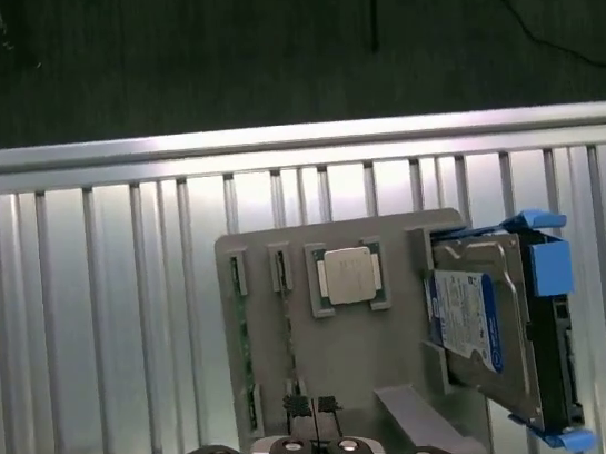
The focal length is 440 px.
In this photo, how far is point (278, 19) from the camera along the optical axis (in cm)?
128.2

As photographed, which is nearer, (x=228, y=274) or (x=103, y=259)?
(x=228, y=274)

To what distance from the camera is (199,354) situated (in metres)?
0.355

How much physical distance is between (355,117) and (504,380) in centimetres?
109.9

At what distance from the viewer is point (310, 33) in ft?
4.213

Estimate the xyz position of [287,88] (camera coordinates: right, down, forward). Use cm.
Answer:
(-4.5, -39.3, 126.1)

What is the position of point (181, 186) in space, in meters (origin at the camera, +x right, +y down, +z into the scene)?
(-0.103, -0.034, 0.372)

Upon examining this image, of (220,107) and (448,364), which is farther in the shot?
(220,107)

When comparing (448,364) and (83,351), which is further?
(83,351)

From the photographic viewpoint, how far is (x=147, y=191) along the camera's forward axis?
0.366m

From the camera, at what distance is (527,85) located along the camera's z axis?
1.325 meters

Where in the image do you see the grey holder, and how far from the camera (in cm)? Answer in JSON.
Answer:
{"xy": [380, 353], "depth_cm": 35.9}

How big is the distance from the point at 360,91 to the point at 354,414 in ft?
3.540

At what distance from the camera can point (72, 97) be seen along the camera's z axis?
1217mm

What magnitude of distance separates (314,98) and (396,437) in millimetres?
1060

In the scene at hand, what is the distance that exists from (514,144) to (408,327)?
185 millimetres

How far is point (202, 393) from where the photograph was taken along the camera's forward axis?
35.1 centimetres

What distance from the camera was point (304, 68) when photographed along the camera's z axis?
1.271 m
